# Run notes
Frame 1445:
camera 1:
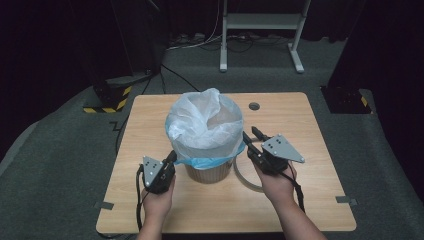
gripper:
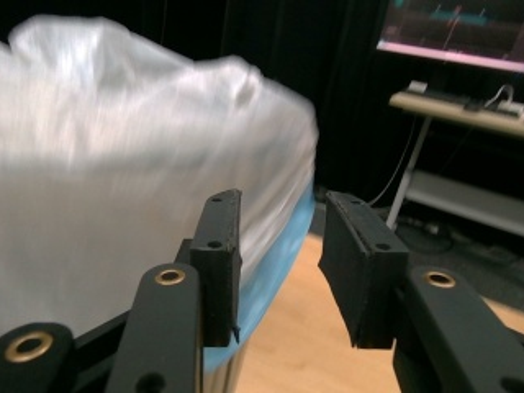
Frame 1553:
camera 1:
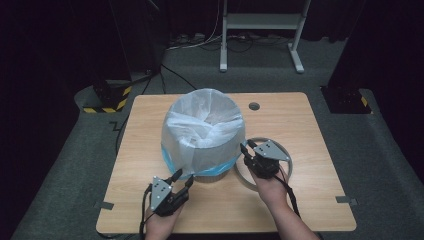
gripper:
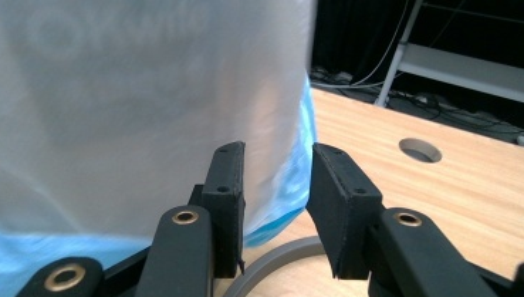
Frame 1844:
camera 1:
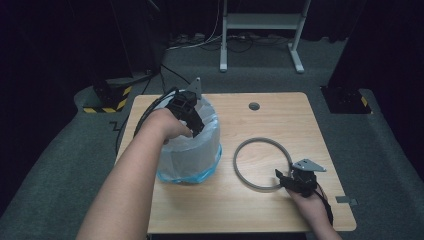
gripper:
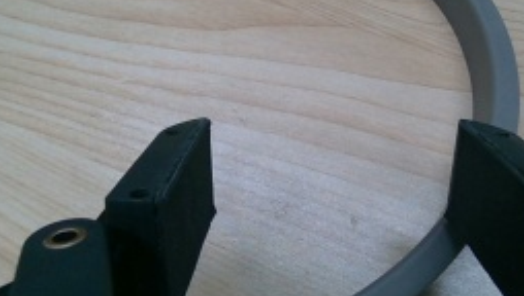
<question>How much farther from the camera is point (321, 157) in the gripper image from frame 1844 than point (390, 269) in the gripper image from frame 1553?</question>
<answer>0.07 m</answer>
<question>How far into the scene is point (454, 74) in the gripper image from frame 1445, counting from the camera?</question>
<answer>Approx. 1.65 m</answer>
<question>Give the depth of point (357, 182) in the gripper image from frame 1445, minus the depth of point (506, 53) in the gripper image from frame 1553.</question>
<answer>0.61 m</answer>
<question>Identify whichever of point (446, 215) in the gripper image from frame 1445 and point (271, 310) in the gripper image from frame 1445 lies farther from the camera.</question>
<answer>Point (446, 215) in the gripper image from frame 1445</answer>
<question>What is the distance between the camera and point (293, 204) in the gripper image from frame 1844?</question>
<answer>Approx. 0.13 m</answer>
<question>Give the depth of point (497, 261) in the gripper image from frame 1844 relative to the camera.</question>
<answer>Approx. 0.08 m</answer>
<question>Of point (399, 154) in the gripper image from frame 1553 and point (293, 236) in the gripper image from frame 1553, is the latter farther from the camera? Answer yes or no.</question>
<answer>No</answer>
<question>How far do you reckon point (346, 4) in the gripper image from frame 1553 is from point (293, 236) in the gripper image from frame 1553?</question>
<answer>Approx. 1.91 m</answer>
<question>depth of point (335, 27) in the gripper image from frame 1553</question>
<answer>Approx. 1.95 m</answer>
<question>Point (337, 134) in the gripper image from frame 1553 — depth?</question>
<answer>Approx. 0.40 m</answer>
